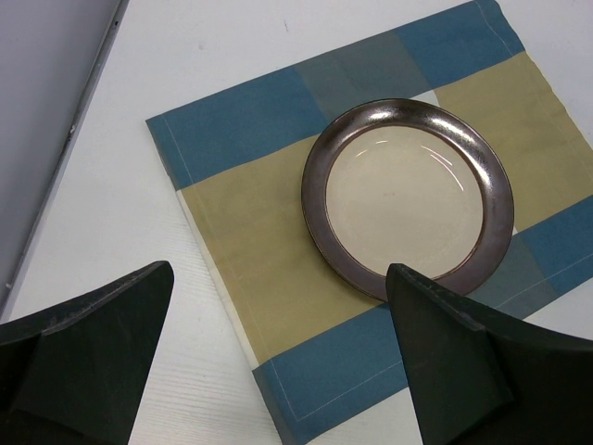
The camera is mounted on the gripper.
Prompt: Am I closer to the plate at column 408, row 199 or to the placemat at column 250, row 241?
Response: The placemat

